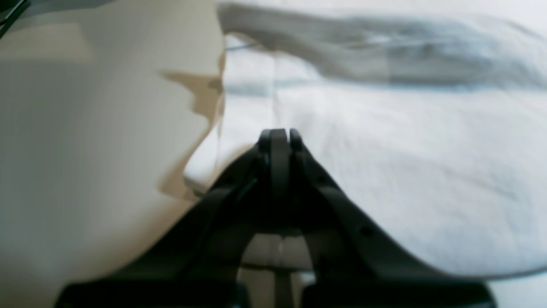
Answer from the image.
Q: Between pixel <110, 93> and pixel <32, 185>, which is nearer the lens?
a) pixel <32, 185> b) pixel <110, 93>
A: a)
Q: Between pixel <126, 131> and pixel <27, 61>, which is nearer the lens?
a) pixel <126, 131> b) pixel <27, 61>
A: a)
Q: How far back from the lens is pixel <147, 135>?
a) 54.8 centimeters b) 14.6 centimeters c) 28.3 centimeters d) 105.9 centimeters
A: b)
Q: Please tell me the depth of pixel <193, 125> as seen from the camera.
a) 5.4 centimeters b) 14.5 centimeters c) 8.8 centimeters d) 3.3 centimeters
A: b)
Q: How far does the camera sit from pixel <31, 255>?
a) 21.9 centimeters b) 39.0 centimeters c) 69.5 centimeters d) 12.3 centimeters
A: d)
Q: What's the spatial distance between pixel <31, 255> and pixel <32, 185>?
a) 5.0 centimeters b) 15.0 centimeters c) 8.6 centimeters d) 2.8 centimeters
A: a)
